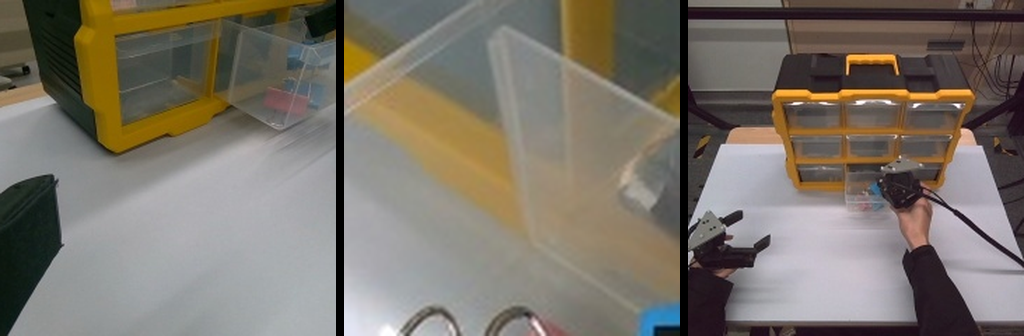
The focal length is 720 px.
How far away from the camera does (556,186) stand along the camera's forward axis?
0.170m

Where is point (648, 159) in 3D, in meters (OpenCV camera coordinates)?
(0.027, -0.002, 0.139)

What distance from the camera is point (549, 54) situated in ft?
0.467

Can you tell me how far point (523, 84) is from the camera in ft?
0.501

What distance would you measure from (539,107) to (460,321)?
89 mm

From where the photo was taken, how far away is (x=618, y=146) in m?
0.144

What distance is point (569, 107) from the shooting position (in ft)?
0.482

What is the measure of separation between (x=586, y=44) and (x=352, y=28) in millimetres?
112

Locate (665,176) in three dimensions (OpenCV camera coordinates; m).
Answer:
(0.030, 0.001, 0.140)

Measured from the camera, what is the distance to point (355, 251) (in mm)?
241

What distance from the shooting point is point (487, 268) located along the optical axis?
230 millimetres

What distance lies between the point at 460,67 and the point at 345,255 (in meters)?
0.109

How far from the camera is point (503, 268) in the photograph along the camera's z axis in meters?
0.229

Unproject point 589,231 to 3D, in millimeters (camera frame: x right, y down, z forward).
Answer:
(19, 15, 175)

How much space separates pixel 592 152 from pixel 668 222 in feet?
0.071

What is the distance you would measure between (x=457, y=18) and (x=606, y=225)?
56 mm

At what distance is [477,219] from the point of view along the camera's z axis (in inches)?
9.61

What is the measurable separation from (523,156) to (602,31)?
0.038m
